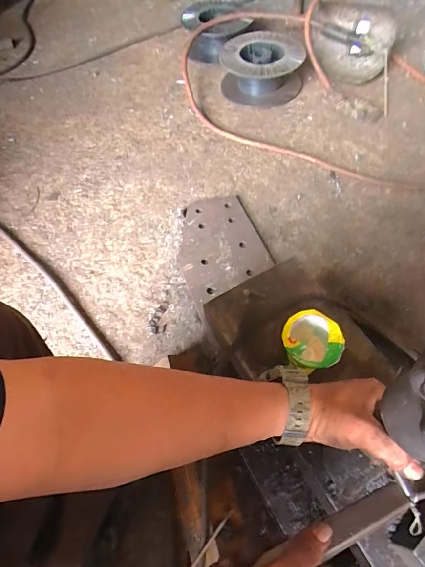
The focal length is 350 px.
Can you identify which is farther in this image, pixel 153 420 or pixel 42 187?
pixel 42 187

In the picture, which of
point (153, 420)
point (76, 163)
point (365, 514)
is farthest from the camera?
point (76, 163)

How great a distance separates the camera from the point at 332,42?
1.17 metres

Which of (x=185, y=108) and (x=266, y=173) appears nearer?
(x=266, y=173)

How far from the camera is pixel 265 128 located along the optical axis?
105.2 centimetres

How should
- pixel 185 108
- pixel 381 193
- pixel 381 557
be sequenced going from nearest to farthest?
pixel 381 557 < pixel 381 193 < pixel 185 108

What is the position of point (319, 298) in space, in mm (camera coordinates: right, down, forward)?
(164, 23, 536)

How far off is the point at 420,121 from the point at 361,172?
11.13 inches

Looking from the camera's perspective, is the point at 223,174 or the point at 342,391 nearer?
the point at 342,391

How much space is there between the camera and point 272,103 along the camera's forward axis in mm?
1164

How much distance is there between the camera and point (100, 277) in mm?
809

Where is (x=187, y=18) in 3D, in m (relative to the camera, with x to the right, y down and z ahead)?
(-0.091, -0.978, 1.297)

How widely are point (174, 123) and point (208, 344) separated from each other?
69.4 centimetres

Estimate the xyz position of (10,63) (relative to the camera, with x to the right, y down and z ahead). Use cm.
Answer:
(-71.4, -77.8, 123.9)

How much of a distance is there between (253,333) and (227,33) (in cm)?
108.6

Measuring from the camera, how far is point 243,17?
1189 millimetres

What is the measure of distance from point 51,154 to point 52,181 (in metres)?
0.11

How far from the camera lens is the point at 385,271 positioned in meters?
0.78

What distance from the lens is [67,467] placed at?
235mm

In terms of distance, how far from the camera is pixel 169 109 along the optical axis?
1095mm

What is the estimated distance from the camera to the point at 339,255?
81.8cm

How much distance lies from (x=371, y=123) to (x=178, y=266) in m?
0.72

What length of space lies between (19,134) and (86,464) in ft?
3.58
